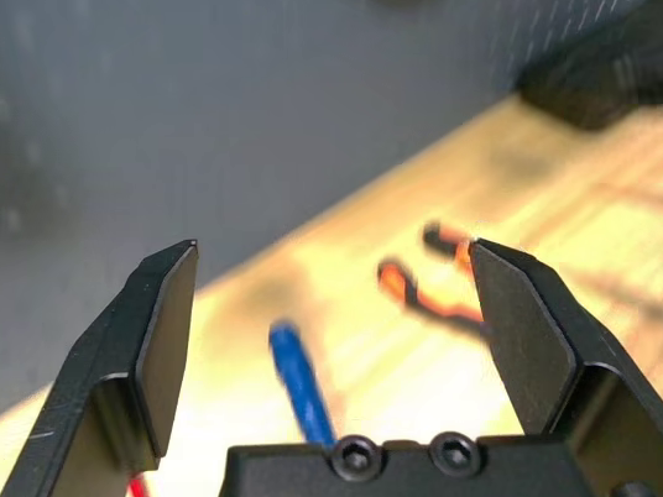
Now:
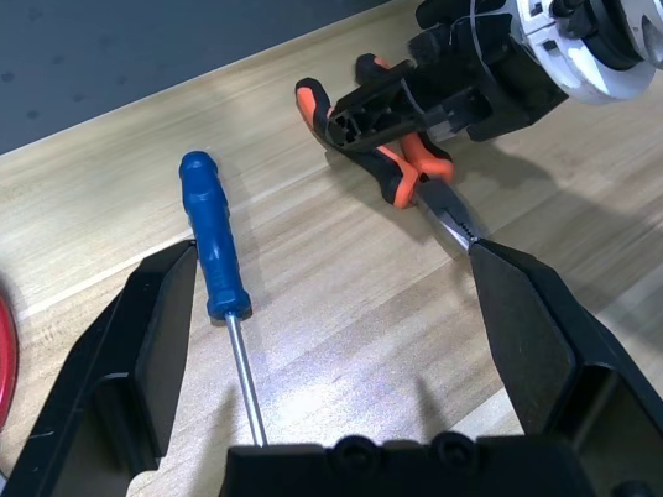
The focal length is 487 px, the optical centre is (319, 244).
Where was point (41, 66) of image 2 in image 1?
hidden
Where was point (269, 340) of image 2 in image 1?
hidden
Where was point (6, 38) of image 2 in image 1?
[130, 255]
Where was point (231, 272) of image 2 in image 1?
[324, 429]
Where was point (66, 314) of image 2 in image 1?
[187, 484]
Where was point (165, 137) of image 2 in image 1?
[251, 309]
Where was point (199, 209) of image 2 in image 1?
[290, 375]
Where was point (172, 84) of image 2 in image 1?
[251, 260]
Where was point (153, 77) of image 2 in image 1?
[237, 258]
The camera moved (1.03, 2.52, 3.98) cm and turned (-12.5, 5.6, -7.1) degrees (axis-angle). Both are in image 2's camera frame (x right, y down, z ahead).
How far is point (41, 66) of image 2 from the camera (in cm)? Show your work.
Match in image 1: hidden, so can't triangulate
Estimated depth ≈ 23.0 cm
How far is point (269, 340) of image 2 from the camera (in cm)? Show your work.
Match in image 1: hidden, so can't triangulate
Estimated depth ≈ 21.4 cm
